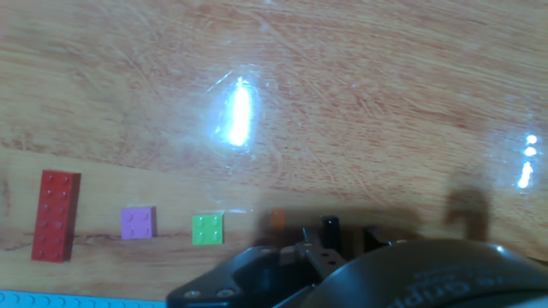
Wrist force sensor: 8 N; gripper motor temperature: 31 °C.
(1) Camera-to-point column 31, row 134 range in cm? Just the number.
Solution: 21.6
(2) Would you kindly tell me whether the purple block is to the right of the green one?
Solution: No, it's to the left.
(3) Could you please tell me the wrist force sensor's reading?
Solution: 8 N
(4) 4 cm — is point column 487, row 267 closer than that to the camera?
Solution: No.
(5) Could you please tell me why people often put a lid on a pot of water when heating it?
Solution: A lid keeps the heat in, so the water boils sooner.
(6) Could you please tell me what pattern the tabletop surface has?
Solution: Wood grain.
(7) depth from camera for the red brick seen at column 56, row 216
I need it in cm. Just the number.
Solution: 20.7
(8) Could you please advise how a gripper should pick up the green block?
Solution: Grip it gently by opposite sides.
